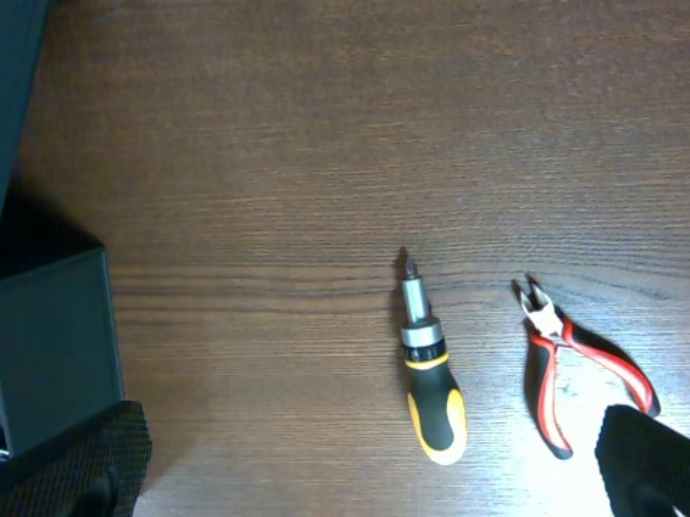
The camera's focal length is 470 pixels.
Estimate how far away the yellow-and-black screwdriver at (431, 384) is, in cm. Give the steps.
Real size ≈ 11.9 cm
Endpoints: (407, 259), (448, 465)
Size in pixels = √((448 − 407)² + (465 − 259)²) = 210 px
Depth = focal length × real size ÷ size in pixels = 470 × 11.9 ÷ 210 = 26.6 cm
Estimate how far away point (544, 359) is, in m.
0.261
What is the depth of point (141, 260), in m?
0.270
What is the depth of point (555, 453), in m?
0.278
